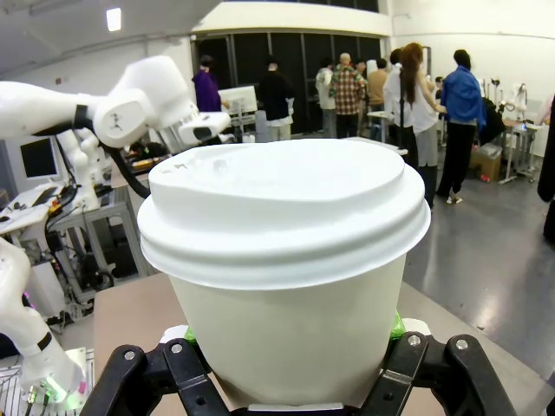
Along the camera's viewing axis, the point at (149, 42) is 5.23 m out.
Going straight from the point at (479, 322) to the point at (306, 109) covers 6.30 m.
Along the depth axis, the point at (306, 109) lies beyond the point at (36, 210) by 5.24 m.
